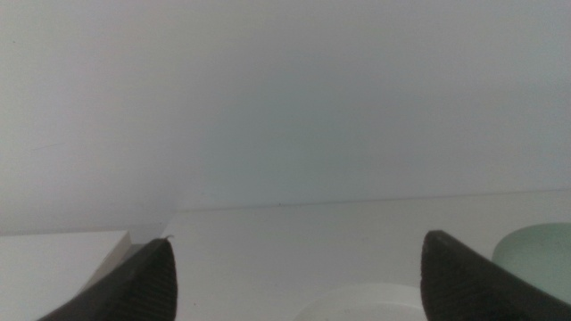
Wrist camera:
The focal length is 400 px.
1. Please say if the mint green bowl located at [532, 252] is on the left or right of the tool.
Compared with the jaws, the mint green bowl located at [532, 252] is off to the right.
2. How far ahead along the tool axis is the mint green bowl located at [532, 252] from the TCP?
The forward offset of the mint green bowl located at [532, 252] from the gripper's fingertips along the approach axis is 28.7 cm.
